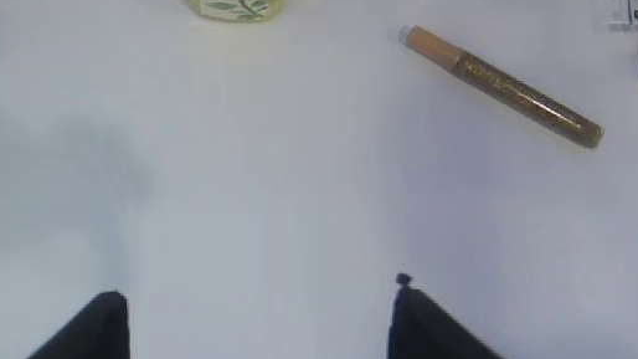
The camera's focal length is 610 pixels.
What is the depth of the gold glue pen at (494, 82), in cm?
36.0
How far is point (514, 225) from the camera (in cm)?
36.5
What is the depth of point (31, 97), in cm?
35.3
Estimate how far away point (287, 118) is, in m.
0.363
